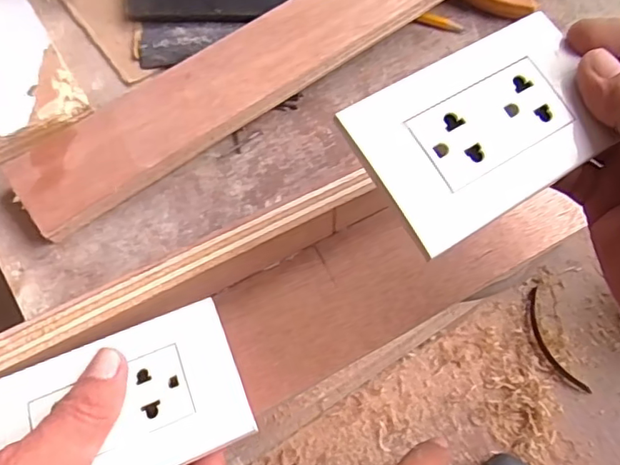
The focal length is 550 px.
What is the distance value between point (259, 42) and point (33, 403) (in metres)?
0.256

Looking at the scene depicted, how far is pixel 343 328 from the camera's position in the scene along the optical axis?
12.66 inches

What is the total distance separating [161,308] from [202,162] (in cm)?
12.5

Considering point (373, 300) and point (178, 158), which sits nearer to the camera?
point (373, 300)

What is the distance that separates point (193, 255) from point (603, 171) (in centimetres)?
22.0

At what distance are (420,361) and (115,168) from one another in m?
0.580

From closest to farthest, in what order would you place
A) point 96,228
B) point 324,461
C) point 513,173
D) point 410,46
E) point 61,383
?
point 513,173, point 61,383, point 96,228, point 410,46, point 324,461

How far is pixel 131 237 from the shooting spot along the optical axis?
14.35 inches

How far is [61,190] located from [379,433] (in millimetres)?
573

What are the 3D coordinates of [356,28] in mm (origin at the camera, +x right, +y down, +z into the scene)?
(33, -142, 381)

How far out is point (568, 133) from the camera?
23.3 centimetres

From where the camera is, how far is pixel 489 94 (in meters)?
0.234

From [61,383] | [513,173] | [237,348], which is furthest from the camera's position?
[237,348]

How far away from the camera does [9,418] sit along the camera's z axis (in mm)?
264

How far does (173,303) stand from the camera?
0.978 feet

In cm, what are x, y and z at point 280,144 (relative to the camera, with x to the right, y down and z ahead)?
(-2.1, -6.2, 39.5)

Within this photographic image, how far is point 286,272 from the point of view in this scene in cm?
33.3

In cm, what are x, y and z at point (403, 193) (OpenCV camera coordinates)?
(3.7, -1.6, 21.7)

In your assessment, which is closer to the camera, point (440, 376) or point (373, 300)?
point (373, 300)

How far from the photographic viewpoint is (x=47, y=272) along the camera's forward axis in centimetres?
35.6

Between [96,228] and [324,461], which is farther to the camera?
[324,461]

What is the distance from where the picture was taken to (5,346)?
0.284 metres

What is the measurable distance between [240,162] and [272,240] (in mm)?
99
